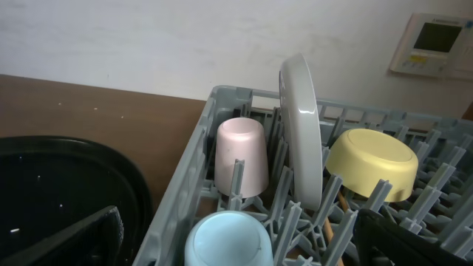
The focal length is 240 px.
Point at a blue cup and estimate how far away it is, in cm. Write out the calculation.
Pixel: (225, 240)
Edges: (188, 238), (268, 238)
Size in pixels = 268 - 188 = 80 px
True size ≈ 5.4 cm
Depth = focal length × true size / size in pixels = 240 × 5.4 / 80 = 16.2 cm
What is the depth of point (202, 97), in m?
0.620
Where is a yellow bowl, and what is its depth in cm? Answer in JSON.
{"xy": [373, 159], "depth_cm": 28.7}
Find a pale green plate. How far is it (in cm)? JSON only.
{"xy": [302, 133], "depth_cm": 20.6}
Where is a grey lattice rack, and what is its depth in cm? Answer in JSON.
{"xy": [185, 170], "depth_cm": 22.6}
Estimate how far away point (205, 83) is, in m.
0.602
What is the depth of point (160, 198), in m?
0.322
